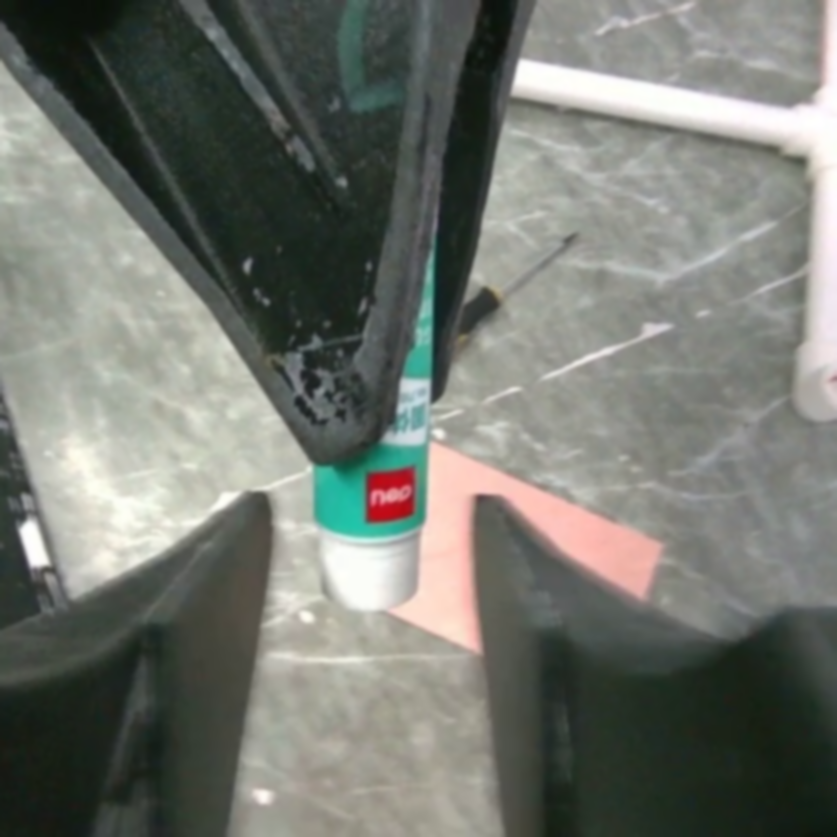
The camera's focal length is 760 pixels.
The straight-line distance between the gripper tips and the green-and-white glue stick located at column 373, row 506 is 0.028 metres.
